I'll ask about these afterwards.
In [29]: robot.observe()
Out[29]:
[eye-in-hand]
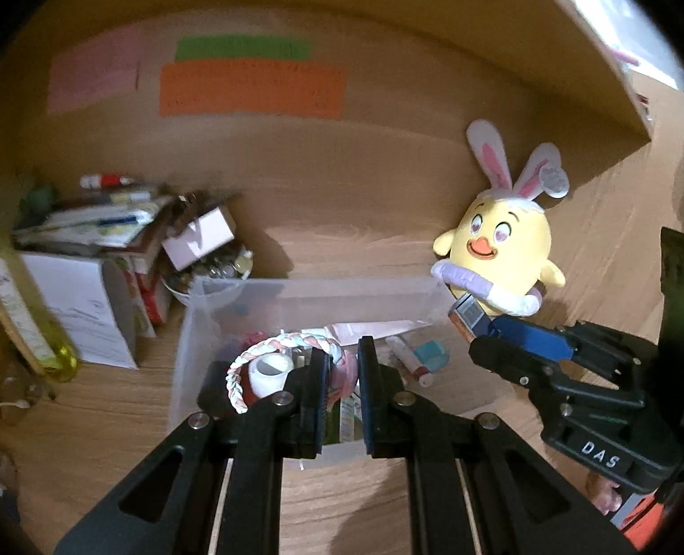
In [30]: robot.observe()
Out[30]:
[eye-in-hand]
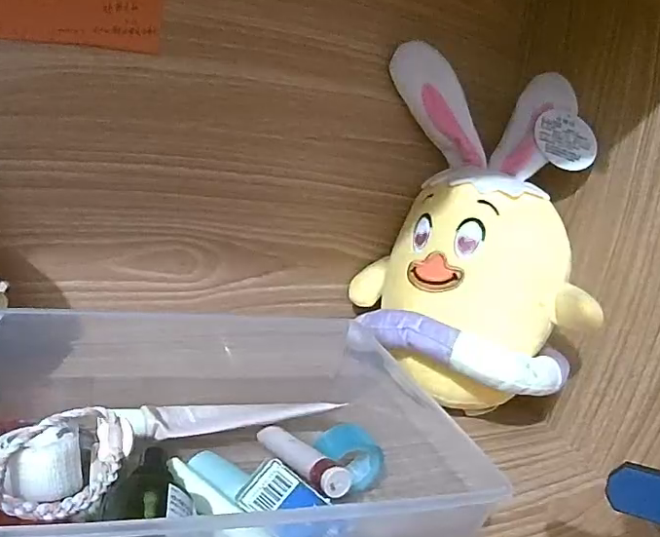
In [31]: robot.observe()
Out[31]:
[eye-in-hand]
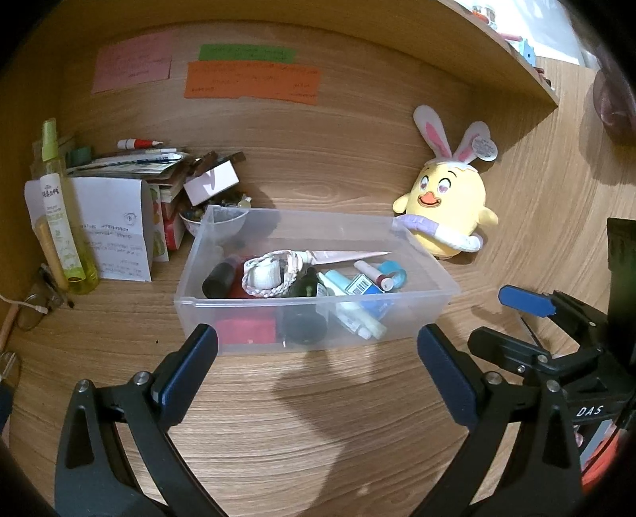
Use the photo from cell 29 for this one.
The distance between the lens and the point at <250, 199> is 307 millimetres.
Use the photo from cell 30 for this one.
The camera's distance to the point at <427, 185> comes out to 464 millimetres.
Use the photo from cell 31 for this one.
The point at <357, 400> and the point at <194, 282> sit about 171 millimetres from each other.
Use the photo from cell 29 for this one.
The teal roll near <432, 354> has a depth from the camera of 259 millimetres.
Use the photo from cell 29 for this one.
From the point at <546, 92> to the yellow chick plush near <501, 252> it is 279 millimetres.
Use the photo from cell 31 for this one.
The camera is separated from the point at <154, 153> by 235 millimetres.
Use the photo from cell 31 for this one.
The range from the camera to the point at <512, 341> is 96 millimetres.
